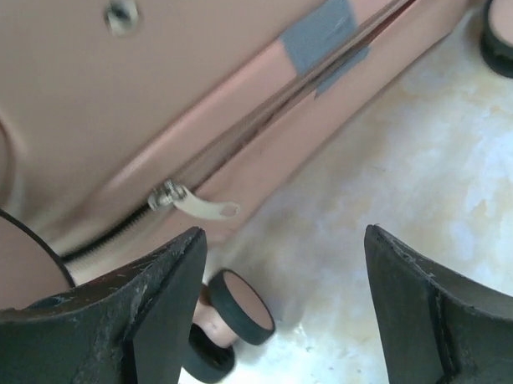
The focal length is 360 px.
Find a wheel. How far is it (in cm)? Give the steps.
Position in the image: (235, 300)
Edges: (214, 276), (267, 338)
Span in pixels = √((267 - 214)² + (338 - 276)²) = 82 px
Real span ≈ 5.1 cm
Depth = focal length × real span / span in pixels = 360 × 5.1 / 82 = 22.4 cm
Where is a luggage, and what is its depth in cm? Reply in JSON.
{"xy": [141, 99], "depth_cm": 12.8}
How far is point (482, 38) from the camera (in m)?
0.249
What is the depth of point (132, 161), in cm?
13.9
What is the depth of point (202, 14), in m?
0.122
